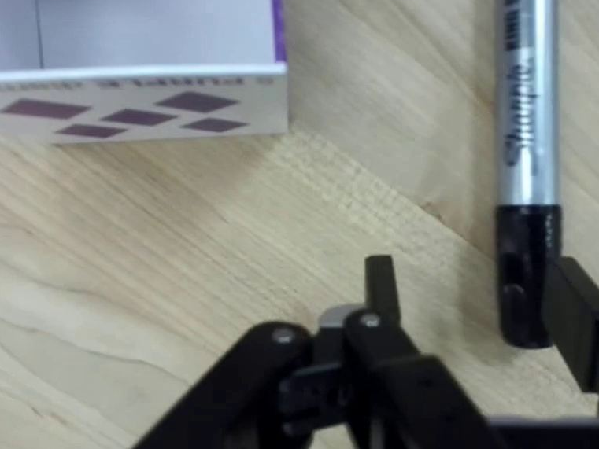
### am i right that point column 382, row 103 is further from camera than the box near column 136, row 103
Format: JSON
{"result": true}

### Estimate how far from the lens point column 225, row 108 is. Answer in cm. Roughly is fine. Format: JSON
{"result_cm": 16}

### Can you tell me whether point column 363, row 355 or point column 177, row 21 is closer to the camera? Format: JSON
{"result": "point column 363, row 355"}

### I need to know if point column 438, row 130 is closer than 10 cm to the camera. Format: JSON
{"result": false}

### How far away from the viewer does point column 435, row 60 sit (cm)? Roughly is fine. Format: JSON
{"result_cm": 20}

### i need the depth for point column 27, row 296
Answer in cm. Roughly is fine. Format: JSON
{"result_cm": 20}

